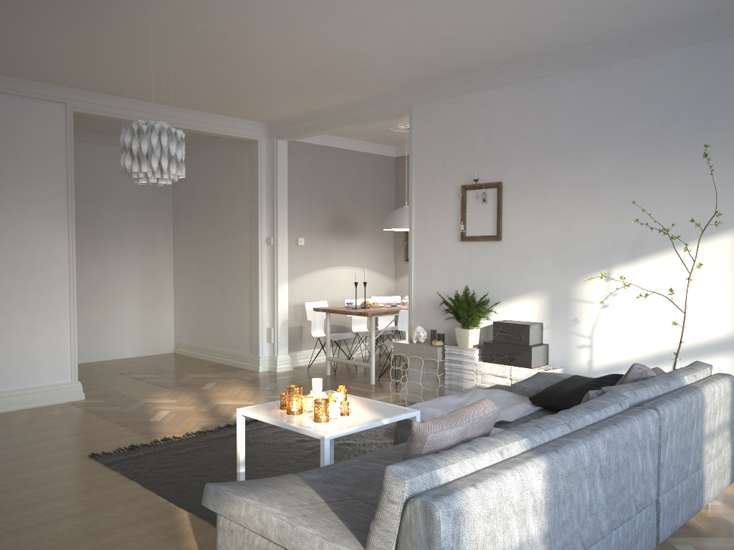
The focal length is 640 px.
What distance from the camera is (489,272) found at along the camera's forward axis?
5.16m

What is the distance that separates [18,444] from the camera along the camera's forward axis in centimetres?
444

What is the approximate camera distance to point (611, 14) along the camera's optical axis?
151 inches

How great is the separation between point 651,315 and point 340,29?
2.79 metres

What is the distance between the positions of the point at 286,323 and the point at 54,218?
2682 millimetres

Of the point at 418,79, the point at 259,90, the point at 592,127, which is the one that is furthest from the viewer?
the point at 259,90

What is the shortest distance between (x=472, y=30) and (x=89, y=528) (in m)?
3.64

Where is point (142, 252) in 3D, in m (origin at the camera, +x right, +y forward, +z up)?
(-2.92, 8.26, 0.42)

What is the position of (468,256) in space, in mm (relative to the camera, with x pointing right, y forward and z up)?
(847, 5306, 242)

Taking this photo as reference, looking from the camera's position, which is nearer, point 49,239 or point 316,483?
point 316,483

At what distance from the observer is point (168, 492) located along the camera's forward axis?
3.54 meters

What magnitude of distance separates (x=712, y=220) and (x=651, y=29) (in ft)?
4.24

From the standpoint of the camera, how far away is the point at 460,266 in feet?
17.6

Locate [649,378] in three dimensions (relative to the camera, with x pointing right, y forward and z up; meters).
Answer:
(1.38, 3.10, -0.46)

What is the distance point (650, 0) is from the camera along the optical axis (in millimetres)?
3628

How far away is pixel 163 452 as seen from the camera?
4.25 metres

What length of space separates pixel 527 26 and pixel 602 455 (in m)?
2.88

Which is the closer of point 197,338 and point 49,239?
point 49,239

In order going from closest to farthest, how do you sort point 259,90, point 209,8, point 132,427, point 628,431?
point 628,431 → point 209,8 → point 132,427 → point 259,90

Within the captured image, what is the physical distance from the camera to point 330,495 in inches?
90.9

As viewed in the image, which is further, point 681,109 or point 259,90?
point 259,90

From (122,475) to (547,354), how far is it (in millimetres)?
3068

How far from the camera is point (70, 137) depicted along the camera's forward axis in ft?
18.6
